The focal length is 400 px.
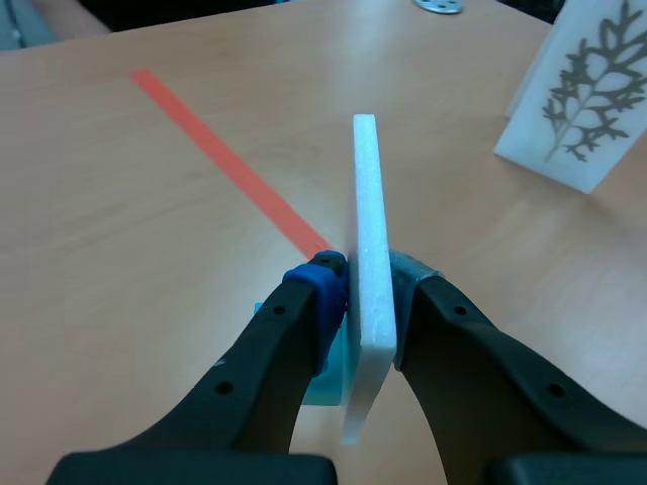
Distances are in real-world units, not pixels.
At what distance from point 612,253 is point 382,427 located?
23.7cm

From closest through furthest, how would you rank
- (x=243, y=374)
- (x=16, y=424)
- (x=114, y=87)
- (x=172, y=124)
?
(x=243, y=374)
(x=16, y=424)
(x=172, y=124)
(x=114, y=87)

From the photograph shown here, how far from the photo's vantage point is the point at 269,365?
0.074 meters

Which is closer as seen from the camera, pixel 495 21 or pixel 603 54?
pixel 603 54

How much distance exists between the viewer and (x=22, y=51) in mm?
392

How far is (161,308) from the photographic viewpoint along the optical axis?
9.11 inches

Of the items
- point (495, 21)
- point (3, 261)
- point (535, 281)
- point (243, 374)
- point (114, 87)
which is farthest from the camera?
point (495, 21)

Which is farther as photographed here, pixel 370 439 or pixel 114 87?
pixel 114 87

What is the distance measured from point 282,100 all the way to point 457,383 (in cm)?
35.9

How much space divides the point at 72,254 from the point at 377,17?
0.510 m

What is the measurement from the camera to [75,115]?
33.7 centimetres

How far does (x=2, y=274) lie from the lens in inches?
9.18

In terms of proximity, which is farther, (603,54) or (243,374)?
(603,54)

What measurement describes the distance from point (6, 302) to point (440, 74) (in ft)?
1.524

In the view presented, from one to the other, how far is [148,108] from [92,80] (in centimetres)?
7.3

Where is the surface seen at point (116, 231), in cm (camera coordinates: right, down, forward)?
(-14.0, -1.3, 26.4)

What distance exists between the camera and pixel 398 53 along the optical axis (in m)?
0.491

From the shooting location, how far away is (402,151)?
14.14 inches

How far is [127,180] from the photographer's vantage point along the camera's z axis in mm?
295

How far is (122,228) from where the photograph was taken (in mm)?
265

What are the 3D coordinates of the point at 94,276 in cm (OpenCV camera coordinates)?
(-14.1, 1.6, 24.0)

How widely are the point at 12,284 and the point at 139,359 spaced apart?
0.307 feet

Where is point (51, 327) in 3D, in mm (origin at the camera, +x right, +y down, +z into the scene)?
(-152, 43, 216)
